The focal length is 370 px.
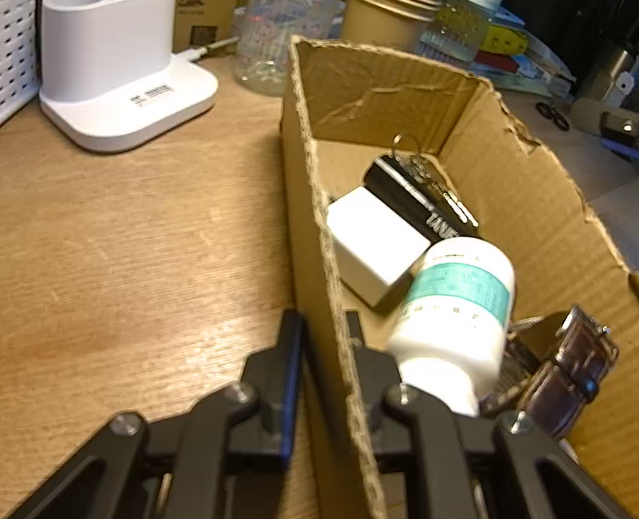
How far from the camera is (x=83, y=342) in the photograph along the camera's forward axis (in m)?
0.112

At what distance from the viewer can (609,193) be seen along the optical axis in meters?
0.330

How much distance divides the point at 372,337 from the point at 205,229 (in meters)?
0.086

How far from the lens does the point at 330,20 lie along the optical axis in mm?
207

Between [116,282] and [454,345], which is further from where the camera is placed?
[116,282]

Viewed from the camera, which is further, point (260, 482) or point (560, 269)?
point (560, 269)

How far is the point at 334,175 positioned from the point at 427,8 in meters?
0.147

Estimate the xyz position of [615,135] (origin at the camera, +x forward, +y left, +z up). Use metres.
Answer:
(0.137, -0.153, 0.060)

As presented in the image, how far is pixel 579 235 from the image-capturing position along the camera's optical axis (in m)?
0.138

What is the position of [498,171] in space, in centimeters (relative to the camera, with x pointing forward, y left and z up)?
(18.5, -10.0, 4.7)

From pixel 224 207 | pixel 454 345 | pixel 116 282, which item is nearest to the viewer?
pixel 454 345

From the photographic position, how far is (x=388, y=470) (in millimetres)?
70

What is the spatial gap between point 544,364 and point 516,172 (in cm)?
11.7

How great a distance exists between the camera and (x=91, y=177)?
15.5 cm

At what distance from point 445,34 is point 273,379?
293mm

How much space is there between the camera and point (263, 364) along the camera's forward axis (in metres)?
0.095

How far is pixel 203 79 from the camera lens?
210 mm

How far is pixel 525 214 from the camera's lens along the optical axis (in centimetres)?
16.9

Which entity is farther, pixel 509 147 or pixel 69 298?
pixel 509 147

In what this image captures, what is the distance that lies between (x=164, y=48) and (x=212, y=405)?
220 millimetres

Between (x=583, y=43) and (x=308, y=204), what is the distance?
2.439ft

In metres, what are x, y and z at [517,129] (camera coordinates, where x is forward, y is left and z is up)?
(0.173, -0.109, 0.069)

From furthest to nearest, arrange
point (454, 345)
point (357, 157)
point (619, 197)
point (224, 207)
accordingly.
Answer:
point (619, 197), point (357, 157), point (224, 207), point (454, 345)
